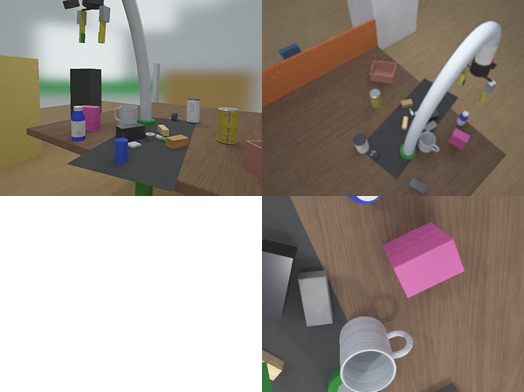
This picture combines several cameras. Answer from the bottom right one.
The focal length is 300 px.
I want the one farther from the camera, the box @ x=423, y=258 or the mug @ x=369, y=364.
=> mug
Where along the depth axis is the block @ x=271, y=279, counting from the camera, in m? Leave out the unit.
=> 0.390
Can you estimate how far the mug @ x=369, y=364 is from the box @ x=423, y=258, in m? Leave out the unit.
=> 0.231
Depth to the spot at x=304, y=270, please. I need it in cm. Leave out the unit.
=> 44.3
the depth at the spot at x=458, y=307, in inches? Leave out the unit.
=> 20.5
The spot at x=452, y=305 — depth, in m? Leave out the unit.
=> 0.516
